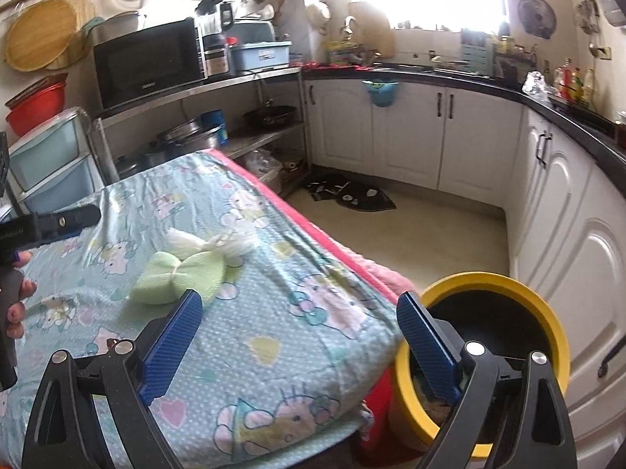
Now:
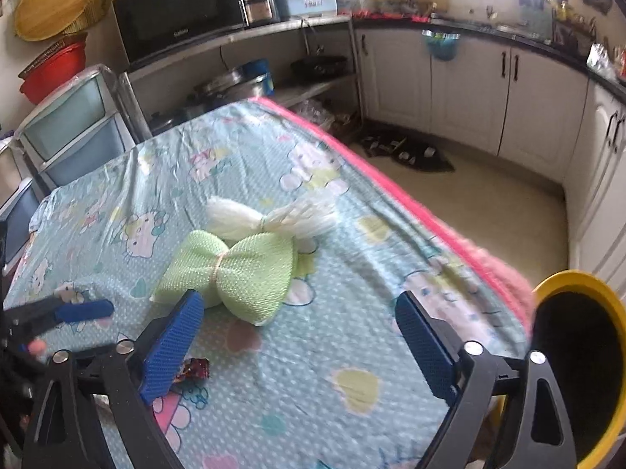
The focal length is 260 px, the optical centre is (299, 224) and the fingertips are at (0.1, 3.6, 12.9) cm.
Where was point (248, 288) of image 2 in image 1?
[193, 284]
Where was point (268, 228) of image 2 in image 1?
[208, 249]
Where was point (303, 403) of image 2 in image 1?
[229, 360]
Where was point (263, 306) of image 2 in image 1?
[202, 294]
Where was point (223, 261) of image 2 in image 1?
[178, 269]
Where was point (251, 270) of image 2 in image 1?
[195, 273]
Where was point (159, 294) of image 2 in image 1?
[132, 294]
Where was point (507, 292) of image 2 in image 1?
[385, 287]
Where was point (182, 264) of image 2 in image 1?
[149, 273]
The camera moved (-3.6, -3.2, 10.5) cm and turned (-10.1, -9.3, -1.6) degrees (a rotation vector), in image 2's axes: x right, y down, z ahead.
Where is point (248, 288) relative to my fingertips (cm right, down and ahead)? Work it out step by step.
Match in image 1: (193, 284)
Lens distortion: too large to triangulate
Depth by eye ≈ 18.3 cm
Right of the camera ≈ -3.7 cm
Down from the camera ≈ 4.7 cm
Offset = (right, down, depth) − fingertips = (-3.7, 4.7, 18.3) − (0.1, 3.6, 12.9) = (-3.8, 1.1, 5.4) cm
Between the fingers? no
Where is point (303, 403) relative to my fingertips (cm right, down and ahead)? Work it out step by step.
Match in image 1: (229, 360)
Lens distortion: too large to triangulate
Depth by eye ≈ 14.5 cm
Right of the camera ≈ 0.3 cm
Down from the camera ≈ 12.2 cm
Offset = (right, down, depth) − fingertips = (0.3, 12.2, 14.5) − (0.1, 3.6, 12.9) = (0.2, 8.6, 1.6) cm
Between the fingers? no
